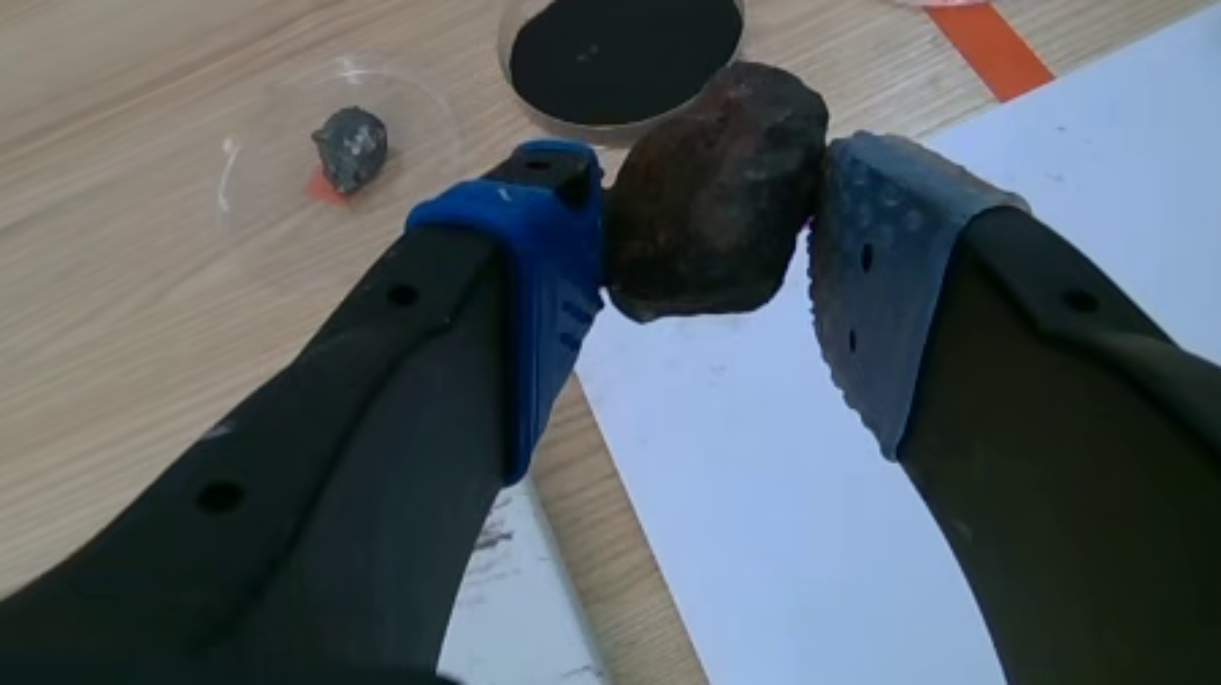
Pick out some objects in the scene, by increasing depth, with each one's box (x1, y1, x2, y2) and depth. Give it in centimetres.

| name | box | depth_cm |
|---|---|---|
| gray rock | [311, 106, 390, 195] | 36.3 |
| clear petri dish | [217, 57, 466, 287] | 37.5 |

